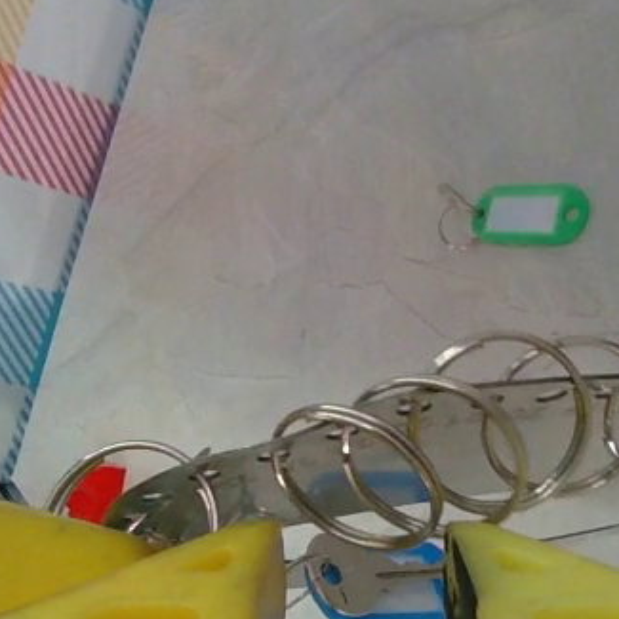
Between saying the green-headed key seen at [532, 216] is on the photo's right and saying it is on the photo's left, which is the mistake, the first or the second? The second
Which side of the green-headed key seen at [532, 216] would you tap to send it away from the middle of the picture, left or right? Left
